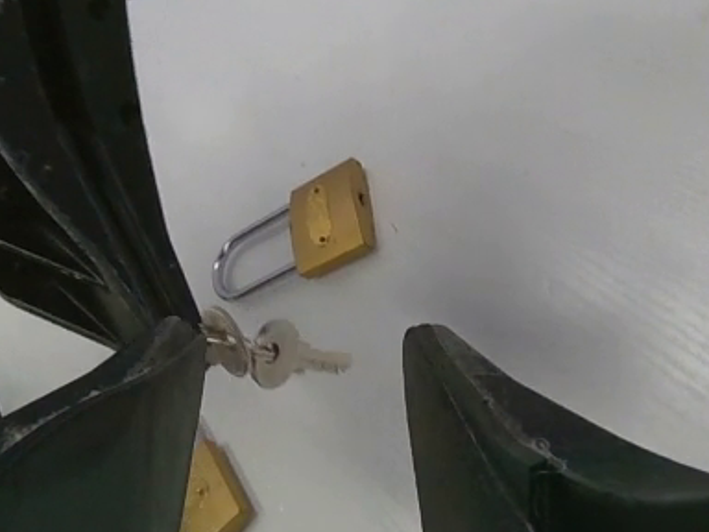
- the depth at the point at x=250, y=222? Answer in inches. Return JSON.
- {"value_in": 17.8}
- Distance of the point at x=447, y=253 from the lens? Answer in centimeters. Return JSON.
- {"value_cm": 35.2}
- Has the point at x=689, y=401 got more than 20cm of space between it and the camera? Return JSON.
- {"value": true}
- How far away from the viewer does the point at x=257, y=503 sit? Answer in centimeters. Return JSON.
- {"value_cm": 36.9}
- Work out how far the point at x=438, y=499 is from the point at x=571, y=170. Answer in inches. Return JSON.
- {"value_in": 9.5}
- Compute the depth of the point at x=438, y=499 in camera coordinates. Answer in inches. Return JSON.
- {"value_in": 4.5}
